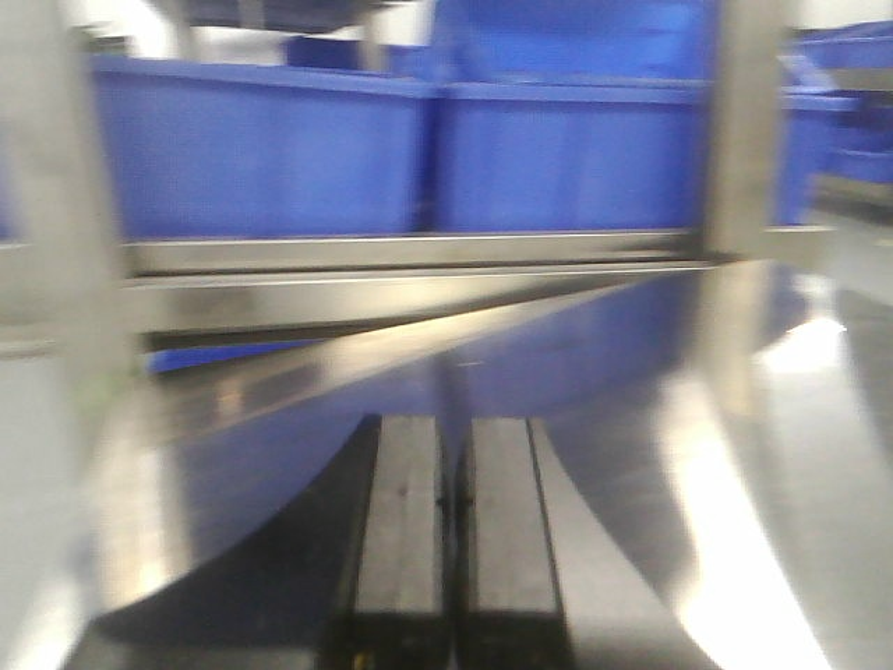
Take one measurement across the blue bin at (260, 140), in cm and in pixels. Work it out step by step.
True span ~ 15.4 cm
Edges: (255, 237), (264, 67)
Apparent span = sqrt((264 - 255)**2 + (237 - 67)**2) = 170 px
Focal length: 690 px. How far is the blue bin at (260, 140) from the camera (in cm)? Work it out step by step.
Distance from the camera = focal length * true span / apparent span = 690 * 15.4 / 170 = 62.5 cm
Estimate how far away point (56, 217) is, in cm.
52.3
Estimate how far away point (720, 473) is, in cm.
38.8
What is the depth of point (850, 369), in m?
0.511
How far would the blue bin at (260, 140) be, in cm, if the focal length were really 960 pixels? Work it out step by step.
Distance from the camera = focal length * true span / apparent span = 960 * 15.4 / 170 = 87.0 cm
